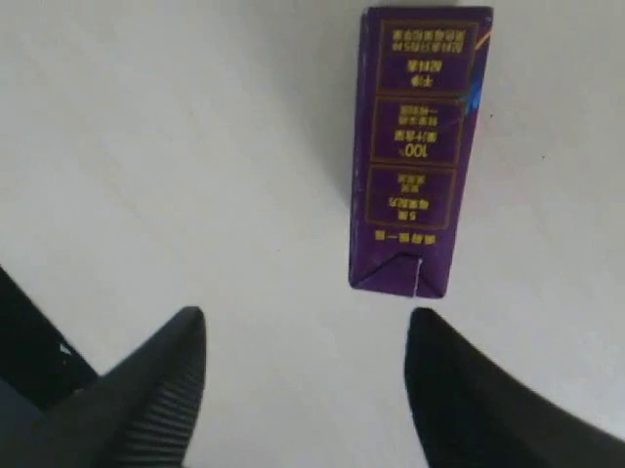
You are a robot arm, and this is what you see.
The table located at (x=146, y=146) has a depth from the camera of 20.7 cm.
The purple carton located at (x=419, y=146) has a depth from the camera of 13.9 cm.
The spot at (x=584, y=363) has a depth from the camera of 22.0 cm.
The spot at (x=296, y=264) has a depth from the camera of 22.0 cm.
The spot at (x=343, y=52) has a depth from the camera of 18.3 cm.
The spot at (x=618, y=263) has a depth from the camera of 19.9 cm.
